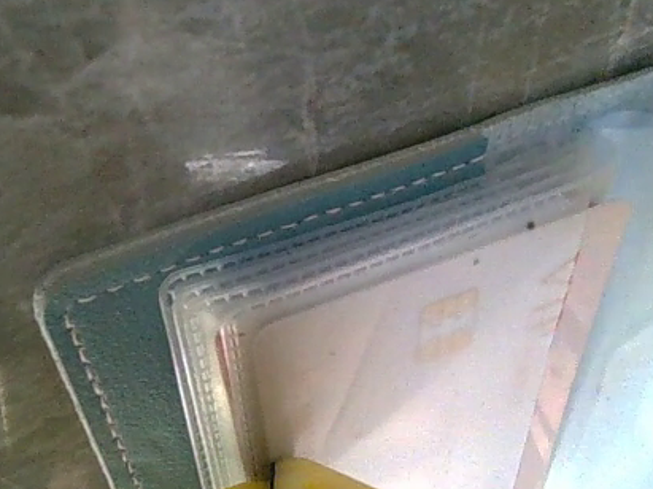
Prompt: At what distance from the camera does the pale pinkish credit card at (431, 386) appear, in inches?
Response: The depth is 3.7 in.

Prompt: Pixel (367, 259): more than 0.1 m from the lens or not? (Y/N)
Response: N

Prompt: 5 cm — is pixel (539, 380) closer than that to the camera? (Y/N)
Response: N

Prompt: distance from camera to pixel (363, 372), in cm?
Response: Roughly 8.6 cm.

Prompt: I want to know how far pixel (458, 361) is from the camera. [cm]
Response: It's roughly 9.5 cm from the lens.

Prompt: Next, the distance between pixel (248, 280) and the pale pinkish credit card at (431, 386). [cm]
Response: Estimated: 3.7 cm.

